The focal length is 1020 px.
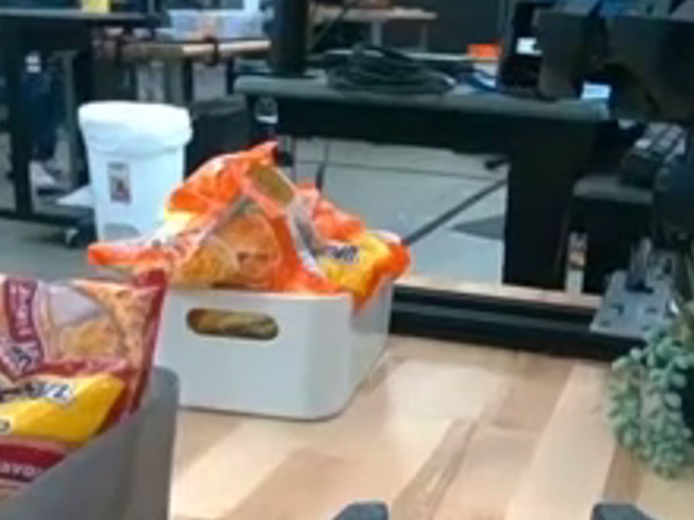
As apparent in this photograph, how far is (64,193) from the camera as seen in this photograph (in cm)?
464.1

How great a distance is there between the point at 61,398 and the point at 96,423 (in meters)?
0.017

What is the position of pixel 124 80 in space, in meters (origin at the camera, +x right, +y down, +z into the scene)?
(-0.978, -0.785, 4.700)

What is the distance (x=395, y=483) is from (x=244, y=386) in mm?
129

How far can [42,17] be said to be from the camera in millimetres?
4124

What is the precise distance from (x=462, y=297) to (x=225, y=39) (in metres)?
4.098

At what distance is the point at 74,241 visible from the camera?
438.5 centimetres

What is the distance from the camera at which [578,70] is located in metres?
0.565

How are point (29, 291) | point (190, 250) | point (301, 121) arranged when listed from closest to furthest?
point (29, 291) < point (190, 250) < point (301, 121)

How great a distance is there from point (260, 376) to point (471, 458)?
138 millimetres

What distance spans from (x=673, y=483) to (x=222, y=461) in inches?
9.88

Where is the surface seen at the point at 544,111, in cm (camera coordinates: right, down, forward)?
(21.4, -15.8, 111.5)

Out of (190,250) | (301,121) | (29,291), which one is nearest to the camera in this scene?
(29,291)

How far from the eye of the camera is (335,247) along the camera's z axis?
68.6cm

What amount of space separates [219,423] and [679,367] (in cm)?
27.5

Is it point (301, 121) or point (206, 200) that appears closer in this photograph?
point (206, 200)

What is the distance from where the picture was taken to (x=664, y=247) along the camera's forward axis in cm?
72.7

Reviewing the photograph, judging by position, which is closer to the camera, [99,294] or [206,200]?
[99,294]

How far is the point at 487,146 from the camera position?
1154 mm

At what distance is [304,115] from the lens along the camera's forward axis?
1242 millimetres

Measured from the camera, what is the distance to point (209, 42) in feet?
15.149

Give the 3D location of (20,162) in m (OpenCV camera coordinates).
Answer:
(-1.385, -0.406, 4.499)
